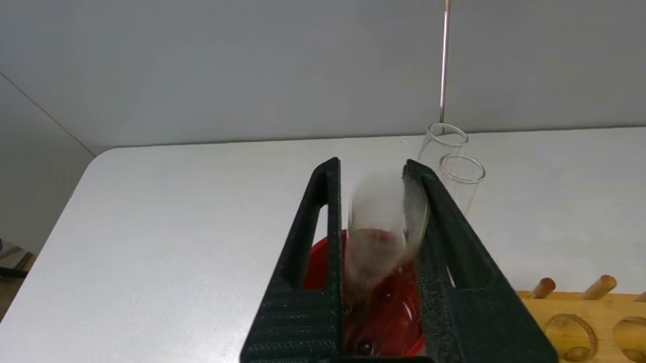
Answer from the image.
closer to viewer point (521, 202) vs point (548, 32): point (548, 32)
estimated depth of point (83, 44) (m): 0.338
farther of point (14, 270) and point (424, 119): point (14, 270)
